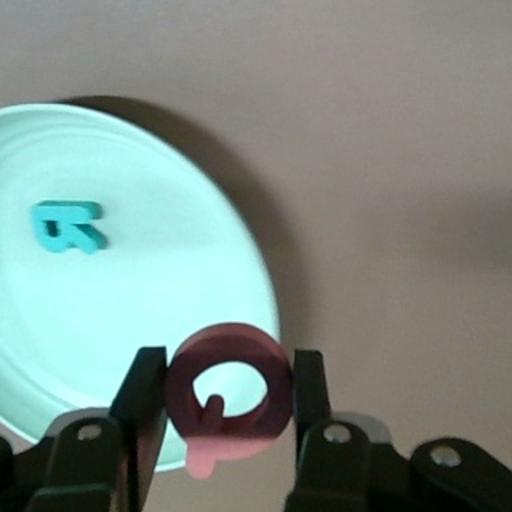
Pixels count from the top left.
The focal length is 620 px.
[INFO] the teal letter at pixel 66,228 physical width (millimeters): 32
[INFO] viewer distance to the teal letter at pixel 66,228 (millimeters): 303
